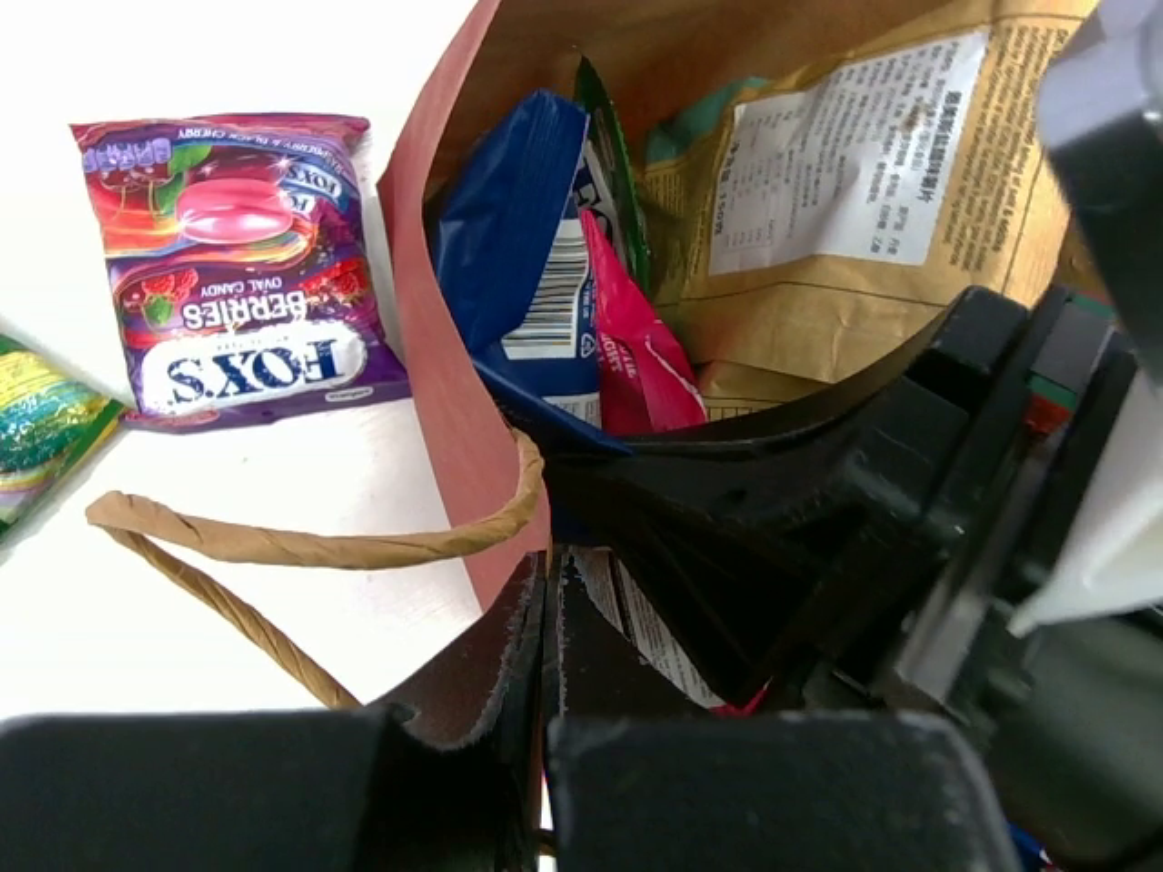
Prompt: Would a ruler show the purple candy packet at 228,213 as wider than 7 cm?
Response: Yes

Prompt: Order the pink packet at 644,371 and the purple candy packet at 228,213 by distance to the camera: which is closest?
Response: pink packet

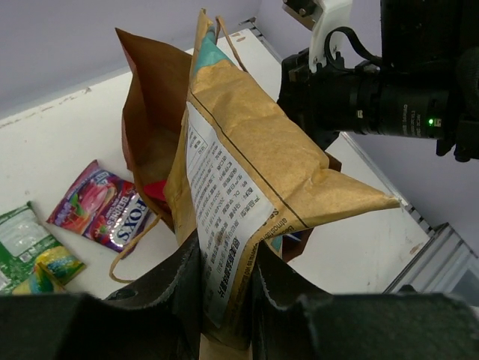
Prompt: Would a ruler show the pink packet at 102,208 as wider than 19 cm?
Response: No

